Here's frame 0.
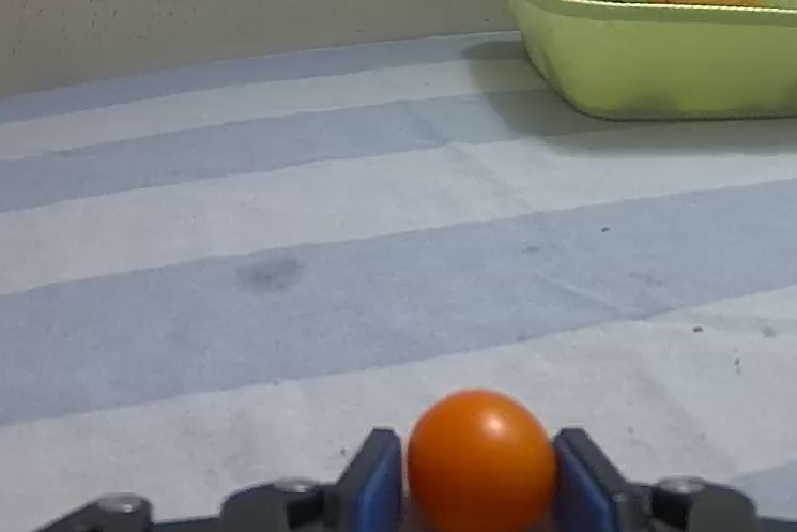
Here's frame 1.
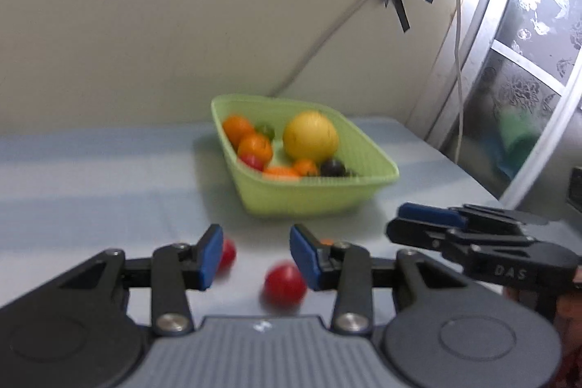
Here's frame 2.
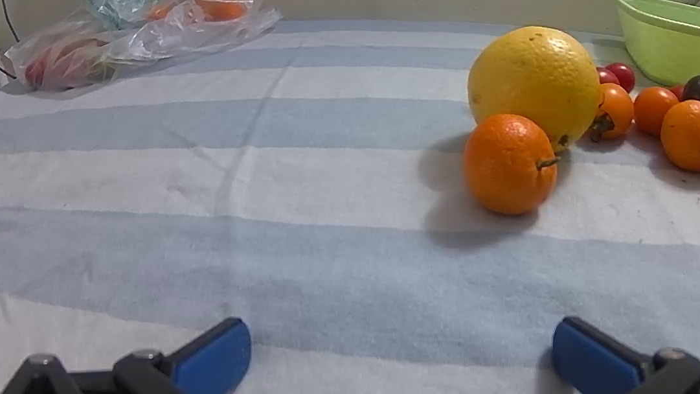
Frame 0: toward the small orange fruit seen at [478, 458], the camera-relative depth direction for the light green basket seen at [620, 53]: closer
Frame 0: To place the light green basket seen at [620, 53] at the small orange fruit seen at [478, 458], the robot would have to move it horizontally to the left in the image.
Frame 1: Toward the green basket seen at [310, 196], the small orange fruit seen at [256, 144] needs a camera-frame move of 4.8 centimetres right, 4.8 centimetres down and 6.0 centimetres back.
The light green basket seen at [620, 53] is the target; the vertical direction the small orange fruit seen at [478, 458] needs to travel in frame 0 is up.
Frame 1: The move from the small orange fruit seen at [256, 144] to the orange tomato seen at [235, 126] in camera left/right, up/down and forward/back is 2.3 centimetres left, 2.2 centimetres up and 2.0 centimetres forward.
